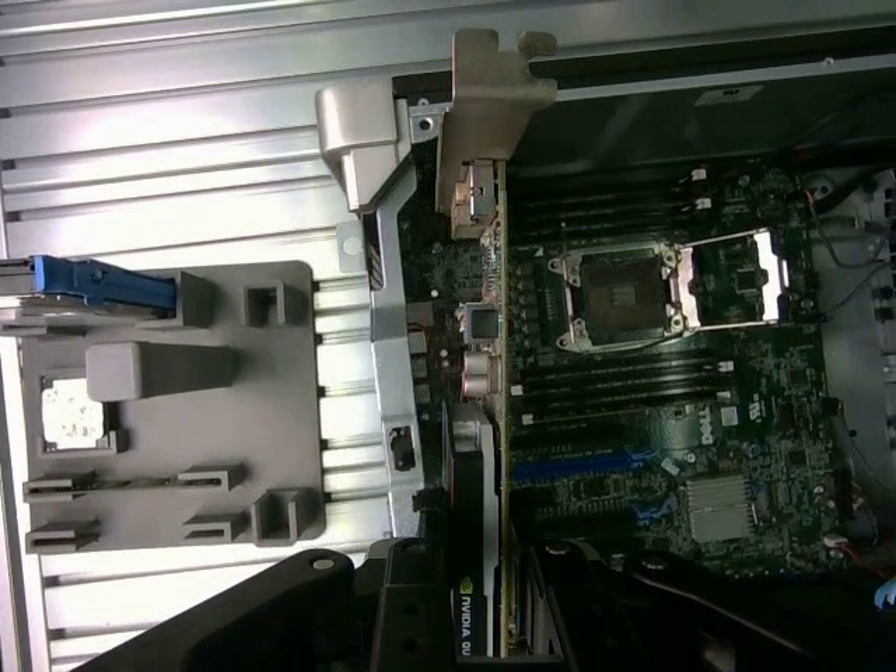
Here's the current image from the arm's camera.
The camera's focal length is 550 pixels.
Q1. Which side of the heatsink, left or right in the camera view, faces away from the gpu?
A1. right

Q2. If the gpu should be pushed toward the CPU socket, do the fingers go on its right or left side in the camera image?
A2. left

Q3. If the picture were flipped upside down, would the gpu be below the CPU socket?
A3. no

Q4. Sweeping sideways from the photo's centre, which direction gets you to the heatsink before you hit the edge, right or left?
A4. right

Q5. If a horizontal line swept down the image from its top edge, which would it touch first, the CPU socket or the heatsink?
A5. the CPU socket

